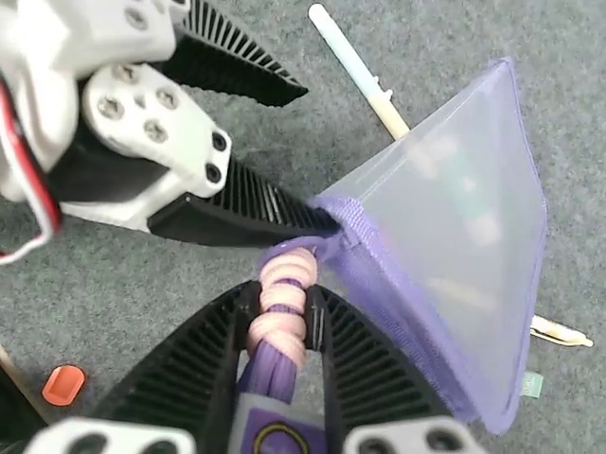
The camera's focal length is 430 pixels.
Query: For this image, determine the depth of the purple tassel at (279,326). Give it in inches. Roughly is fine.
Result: 5
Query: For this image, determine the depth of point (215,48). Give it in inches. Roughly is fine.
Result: 5
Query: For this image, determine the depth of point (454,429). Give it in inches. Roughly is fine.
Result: 3
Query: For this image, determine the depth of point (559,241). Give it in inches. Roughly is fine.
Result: 13
